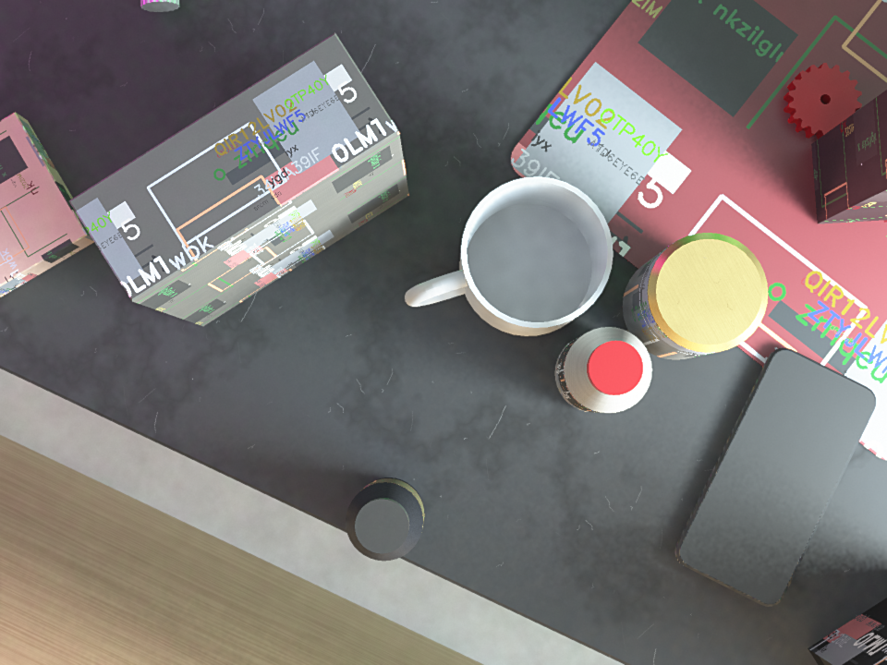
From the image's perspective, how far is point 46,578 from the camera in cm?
106.2

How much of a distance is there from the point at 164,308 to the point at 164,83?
0.691 ft

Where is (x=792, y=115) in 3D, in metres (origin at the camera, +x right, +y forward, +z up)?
(0.218, 0.924, 0.135)

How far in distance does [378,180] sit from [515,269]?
0.474 ft

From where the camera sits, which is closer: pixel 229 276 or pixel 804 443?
pixel 229 276

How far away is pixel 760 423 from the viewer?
0.92 meters

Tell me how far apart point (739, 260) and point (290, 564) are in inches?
36.11

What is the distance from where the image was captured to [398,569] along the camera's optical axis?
5.288 ft

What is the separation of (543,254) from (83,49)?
31.9 centimetres

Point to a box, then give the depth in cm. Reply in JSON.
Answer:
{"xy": [249, 188], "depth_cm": 71.8}

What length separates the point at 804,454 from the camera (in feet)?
3.00

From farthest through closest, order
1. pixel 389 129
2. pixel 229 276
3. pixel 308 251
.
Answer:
pixel 308 251
pixel 229 276
pixel 389 129

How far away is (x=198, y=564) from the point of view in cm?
139.8

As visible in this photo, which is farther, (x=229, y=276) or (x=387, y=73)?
(x=387, y=73)

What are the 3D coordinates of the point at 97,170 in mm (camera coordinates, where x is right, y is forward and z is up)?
(-219, 934, 102)

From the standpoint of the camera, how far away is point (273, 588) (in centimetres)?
145.9

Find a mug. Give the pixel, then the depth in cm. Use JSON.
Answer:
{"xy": [528, 258], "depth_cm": 92.6}

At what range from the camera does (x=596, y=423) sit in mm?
926

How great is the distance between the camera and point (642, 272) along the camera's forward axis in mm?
858
